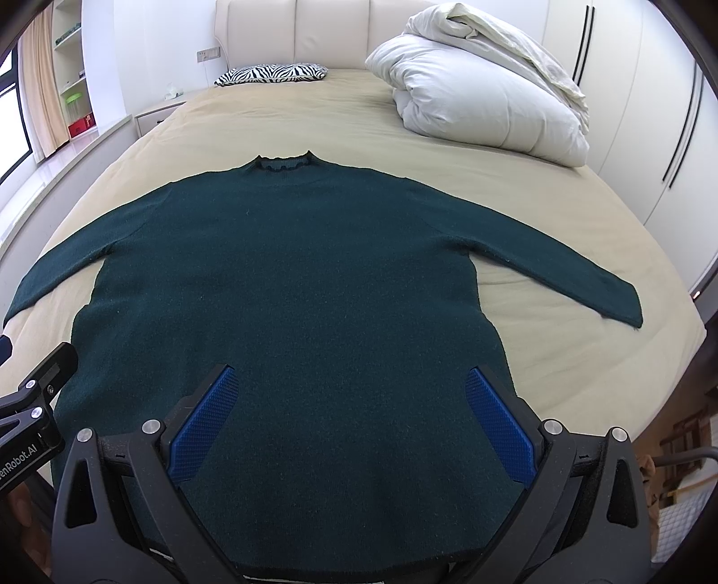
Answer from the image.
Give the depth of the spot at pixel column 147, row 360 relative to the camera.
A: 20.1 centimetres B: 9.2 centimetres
A: 20.1 centimetres

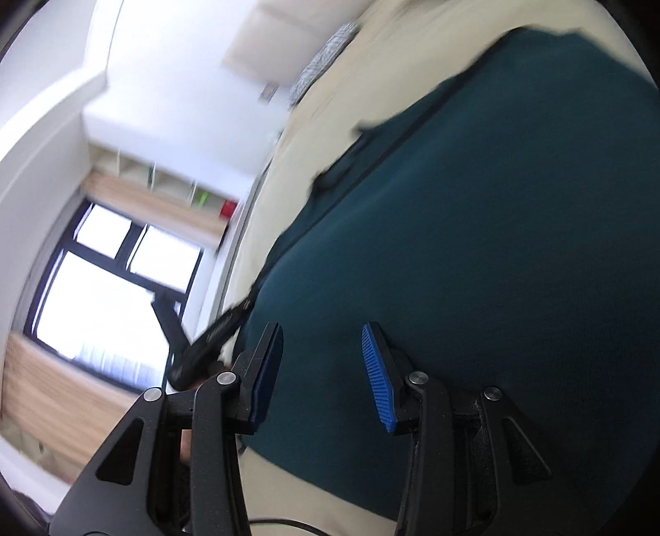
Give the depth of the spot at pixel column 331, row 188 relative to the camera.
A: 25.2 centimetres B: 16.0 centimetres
A: 25.2 centimetres

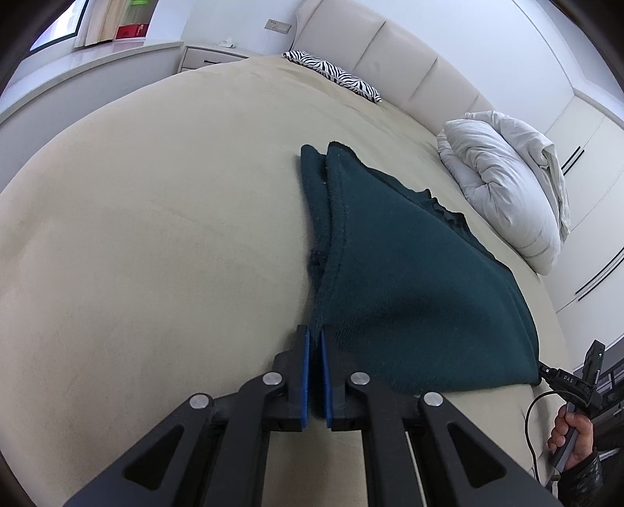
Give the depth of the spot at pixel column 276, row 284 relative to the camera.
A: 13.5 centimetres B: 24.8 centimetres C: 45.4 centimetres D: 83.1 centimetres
A: 13.5 centimetres

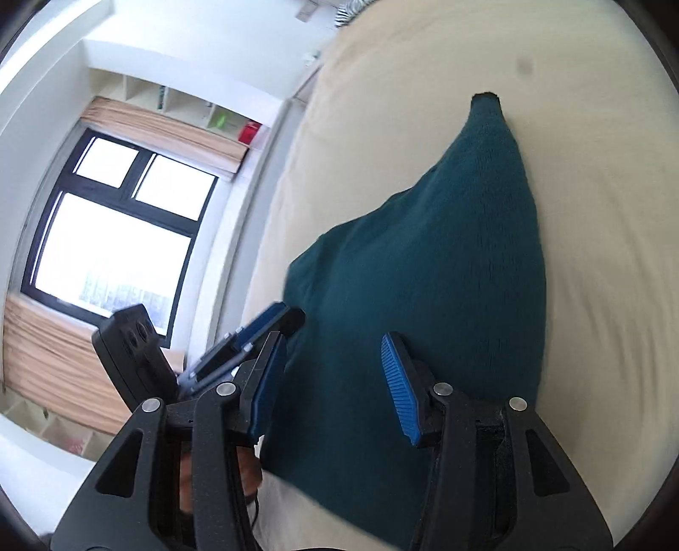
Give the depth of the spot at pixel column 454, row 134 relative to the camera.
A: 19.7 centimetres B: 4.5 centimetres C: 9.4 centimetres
A: 19.7 centimetres

